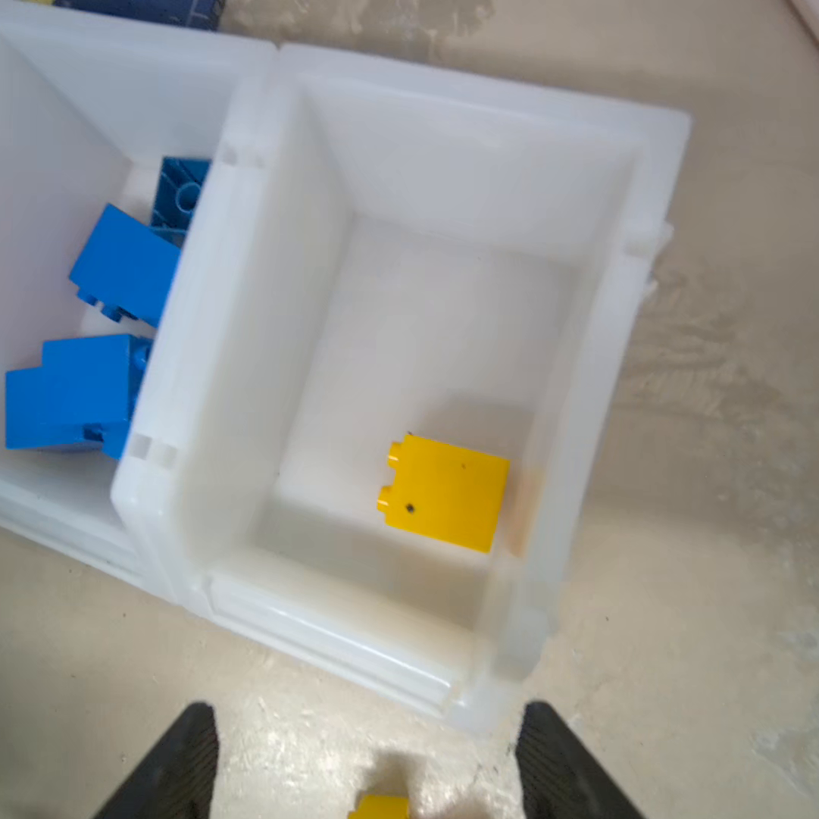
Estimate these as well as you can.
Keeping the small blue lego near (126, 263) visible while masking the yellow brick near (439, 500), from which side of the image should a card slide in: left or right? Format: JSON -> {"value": "right"}
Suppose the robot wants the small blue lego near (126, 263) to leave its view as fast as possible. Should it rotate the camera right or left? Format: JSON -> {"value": "right"}
